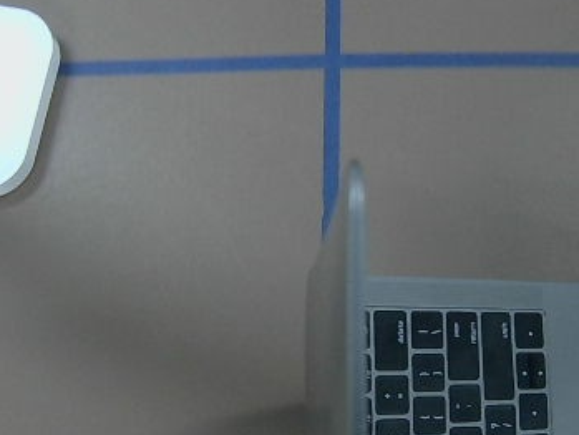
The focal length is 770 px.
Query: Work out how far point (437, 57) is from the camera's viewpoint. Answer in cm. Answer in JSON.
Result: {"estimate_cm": 49.1}
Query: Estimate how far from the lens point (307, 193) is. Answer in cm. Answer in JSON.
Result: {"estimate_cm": 46.9}
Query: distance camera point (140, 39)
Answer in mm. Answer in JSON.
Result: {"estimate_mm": 508}
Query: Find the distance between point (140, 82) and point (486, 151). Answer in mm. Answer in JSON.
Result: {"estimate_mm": 221}
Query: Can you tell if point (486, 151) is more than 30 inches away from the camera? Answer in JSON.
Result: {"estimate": false}
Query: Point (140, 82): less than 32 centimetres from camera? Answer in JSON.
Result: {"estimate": false}
